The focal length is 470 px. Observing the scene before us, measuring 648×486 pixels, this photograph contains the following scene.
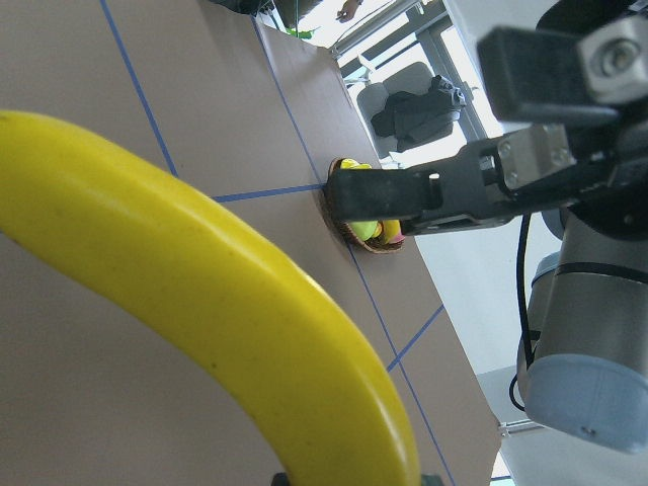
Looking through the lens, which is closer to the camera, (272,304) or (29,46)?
(272,304)

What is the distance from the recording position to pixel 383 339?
0.971 m

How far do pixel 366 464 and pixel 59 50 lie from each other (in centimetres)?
63.5

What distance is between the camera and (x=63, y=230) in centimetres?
9.6

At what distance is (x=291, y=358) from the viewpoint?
10.8cm

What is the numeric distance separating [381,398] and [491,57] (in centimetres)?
14.0

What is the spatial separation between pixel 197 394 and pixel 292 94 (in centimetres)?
71.5

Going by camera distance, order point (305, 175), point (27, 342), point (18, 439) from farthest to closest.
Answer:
point (305, 175) > point (27, 342) > point (18, 439)

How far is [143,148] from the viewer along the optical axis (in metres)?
0.625

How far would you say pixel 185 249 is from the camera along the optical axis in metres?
0.103

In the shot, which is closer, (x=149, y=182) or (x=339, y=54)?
(x=149, y=182)

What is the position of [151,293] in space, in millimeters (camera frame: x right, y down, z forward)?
(-37, 10, 102)

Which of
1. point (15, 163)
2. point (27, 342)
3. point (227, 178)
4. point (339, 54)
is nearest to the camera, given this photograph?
point (15, 163)

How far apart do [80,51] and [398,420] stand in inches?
25.58

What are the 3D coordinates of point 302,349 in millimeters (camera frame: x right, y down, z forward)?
(-5, 24, 108)

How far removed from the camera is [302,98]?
42.69 inches

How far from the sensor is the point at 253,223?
76.1cm

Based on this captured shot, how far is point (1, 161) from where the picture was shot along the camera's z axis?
94mm

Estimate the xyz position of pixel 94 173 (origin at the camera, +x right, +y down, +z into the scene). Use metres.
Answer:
(-0.049, -0.015, 0.100)

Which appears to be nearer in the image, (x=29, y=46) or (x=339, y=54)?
(x=29, y=46)

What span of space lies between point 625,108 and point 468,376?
1.202 metres

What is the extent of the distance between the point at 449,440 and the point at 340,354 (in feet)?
3.462

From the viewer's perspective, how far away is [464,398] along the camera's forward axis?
47.60 inches
